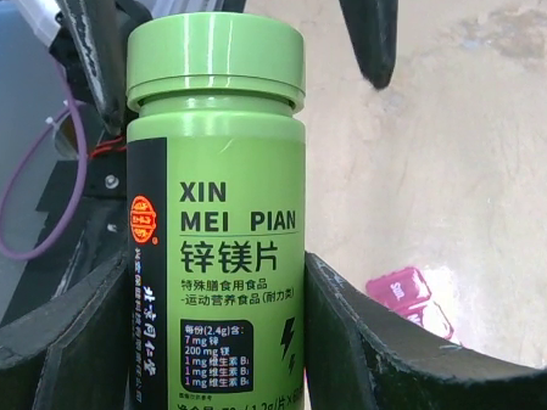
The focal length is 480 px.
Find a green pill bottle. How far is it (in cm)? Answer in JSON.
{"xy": [215, 79], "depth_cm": 10.9}
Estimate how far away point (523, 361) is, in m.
0.310
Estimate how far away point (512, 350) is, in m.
0.316
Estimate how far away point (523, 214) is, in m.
0.367
